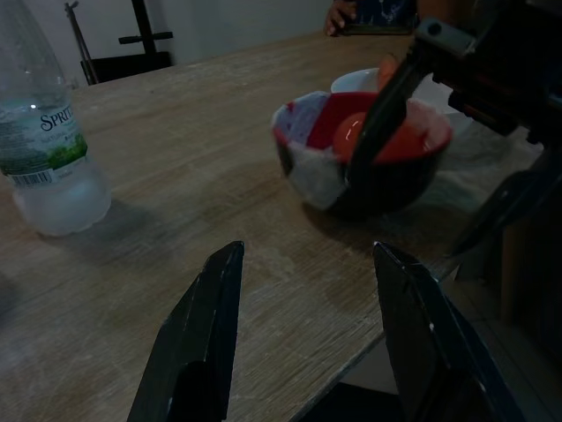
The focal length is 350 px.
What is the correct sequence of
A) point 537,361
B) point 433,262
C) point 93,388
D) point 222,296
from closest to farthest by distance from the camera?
point 222,296 → point 93,388 → point 433,262 → point 537,361

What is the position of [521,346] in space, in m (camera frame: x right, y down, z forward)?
(0.637, 0.358, 0.912)

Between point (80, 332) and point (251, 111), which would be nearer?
point (80, 332)

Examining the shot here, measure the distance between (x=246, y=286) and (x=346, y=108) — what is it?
6.82 inches

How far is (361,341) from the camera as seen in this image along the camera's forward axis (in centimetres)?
18.6

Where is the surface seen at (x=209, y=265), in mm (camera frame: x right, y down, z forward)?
(-18, 14, 89)

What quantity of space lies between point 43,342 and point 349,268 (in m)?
0.185

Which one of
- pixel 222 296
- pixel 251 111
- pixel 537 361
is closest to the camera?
pixel 222 296

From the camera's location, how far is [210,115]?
1.509 feet

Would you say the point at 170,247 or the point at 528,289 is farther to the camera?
the point at 528,289

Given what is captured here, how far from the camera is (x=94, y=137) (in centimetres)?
42.3

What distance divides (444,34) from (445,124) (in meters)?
0.094

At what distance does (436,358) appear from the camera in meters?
0.066

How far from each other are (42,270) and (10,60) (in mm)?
136

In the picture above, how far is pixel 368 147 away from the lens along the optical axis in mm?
189

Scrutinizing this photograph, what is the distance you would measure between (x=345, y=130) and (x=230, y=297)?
21.2 cm

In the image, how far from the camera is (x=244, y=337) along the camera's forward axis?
0.191m

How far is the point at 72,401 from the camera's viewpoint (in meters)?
0.167

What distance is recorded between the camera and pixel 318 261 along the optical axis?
234mm

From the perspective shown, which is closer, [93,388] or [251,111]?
[93,388]

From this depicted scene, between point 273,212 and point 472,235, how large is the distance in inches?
5.93

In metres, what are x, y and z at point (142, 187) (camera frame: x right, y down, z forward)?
(-0.127, -0.021, 0.321)

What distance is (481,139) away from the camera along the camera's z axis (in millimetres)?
356
